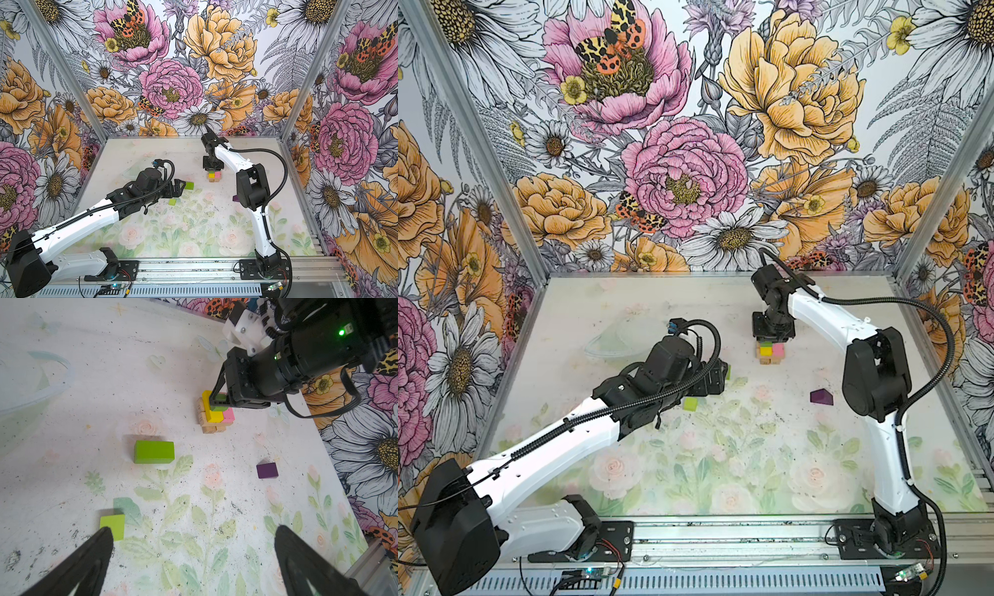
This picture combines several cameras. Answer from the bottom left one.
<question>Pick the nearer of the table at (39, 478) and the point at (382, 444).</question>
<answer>It looks like the table at (39, 478) is nearer.</answer>
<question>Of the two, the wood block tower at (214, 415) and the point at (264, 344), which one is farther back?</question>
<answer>The wood block tower at (214, 415) is the farther one.</answer>
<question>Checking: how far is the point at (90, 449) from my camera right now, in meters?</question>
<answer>The depth is 0.251 meters.</answer>
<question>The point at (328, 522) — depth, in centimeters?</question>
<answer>45.0 centimeters or so.</answer>
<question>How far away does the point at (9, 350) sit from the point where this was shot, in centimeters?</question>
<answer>Approximately 23.9 centimeters.</answer>
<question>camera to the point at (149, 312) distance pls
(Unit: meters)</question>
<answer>Estimated at 0.390 meters.</answer>
